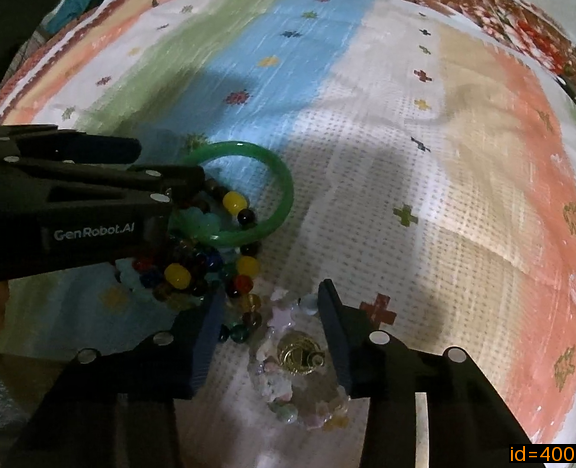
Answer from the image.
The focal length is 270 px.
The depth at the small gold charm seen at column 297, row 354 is 0.121 m.
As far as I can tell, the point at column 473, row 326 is 0.119 m from the camera.
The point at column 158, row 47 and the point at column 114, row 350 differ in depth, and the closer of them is the point at column 114, row 350.
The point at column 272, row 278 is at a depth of 0.136 m.
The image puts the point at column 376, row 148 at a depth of 0.159 m.
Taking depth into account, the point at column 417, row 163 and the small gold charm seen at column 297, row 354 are 0.135 m apart.
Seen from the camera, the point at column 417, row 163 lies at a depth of 0.154 m.
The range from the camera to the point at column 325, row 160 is 0.157 m.
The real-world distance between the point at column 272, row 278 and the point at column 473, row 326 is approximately 0.120 m.
